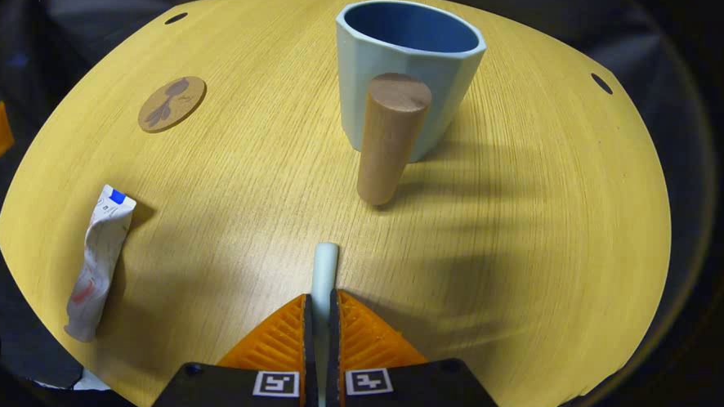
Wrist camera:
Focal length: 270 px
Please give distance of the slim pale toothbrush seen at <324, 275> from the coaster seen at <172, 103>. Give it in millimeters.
approx 232 mm
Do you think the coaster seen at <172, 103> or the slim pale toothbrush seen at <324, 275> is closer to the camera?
Looks like the slim pale toothbrush.
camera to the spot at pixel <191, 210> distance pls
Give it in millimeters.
About 156 mm.
